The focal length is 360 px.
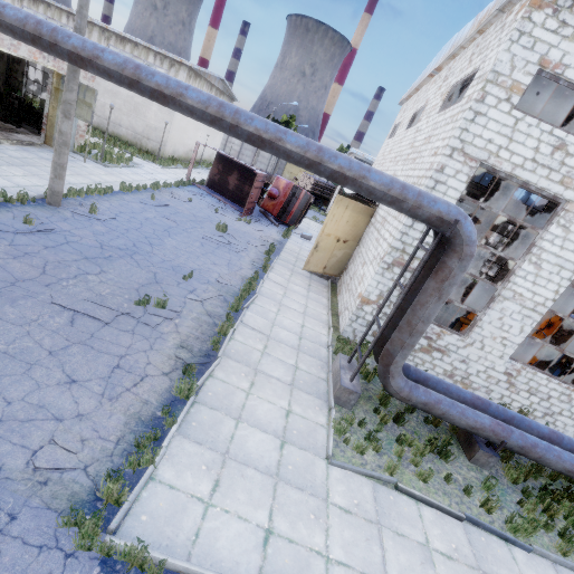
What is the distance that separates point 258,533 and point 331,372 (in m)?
5.55

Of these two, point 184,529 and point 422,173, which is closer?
point 184,529

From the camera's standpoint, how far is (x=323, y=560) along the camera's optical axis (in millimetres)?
5194

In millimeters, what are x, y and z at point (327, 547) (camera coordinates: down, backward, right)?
(4119, -5410, 635)

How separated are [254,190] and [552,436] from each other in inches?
812

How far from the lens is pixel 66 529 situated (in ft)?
13.4

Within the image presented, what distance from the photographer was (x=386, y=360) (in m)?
8.76

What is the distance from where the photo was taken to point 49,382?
5939 mm

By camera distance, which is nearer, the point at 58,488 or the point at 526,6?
the point at 58,488

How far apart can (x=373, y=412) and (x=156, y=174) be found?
23650 millimetres

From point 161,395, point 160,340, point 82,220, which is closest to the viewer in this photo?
point 161,395

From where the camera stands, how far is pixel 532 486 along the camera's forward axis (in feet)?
29.2

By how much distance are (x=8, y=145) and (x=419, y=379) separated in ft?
70.4

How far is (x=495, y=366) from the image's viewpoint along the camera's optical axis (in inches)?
519

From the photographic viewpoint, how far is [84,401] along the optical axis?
590cm

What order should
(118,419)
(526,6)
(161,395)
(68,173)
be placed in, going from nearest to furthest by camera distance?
(118,419)
(161,395)
(526,6)
(68,173)

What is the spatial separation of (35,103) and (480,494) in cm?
3804

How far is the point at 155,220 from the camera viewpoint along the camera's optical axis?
16596mm

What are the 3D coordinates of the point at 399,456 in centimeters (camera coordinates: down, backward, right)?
(394, -820, 258)

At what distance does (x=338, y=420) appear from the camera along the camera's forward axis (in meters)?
8.58

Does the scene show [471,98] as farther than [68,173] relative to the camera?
No

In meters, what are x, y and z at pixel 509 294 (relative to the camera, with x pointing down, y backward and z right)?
(0.29, -12.39, 7.35)

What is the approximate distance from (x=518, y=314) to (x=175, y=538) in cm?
1251
